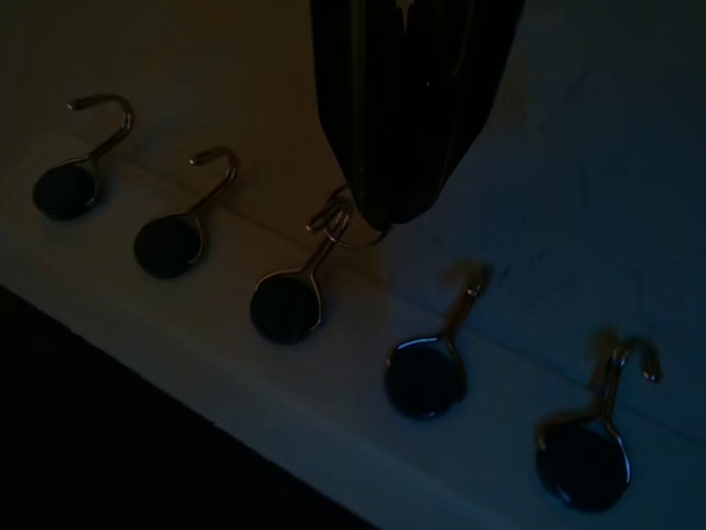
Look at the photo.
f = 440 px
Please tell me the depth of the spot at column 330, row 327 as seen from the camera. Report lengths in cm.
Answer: 13.7 cm.
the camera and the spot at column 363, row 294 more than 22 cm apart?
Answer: Nope.
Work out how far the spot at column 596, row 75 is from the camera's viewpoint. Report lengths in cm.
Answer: 16.4 cm.
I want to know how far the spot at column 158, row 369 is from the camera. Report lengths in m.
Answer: 0.140 m.
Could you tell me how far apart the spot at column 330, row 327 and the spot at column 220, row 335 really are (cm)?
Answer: 3.6 cm.
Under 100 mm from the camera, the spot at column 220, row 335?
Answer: Nope.
